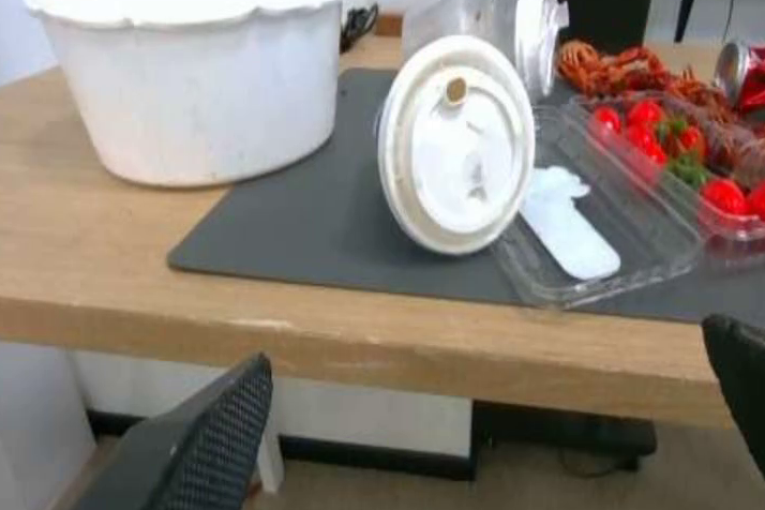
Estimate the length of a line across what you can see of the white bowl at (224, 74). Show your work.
Actual size ≈ 18.4 cm
Edge pixels: (69, 87), (337, 65)
Size in pixels = sqrt((337 - 69)^2 + (87 - 65)^2) = 269 px
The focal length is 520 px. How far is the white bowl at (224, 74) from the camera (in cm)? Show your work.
Depth = focal length * actual size / size in pixels = 520 * 18.4 / 269 = 35.6 cm
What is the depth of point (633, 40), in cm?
69.8
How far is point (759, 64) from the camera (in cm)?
48.7
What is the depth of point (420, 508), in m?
1.103
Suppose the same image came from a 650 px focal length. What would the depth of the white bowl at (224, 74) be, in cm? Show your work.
Depth = focal length * actual size / size in pixels = 650 * 18.4 / 269 = 44.5 cm
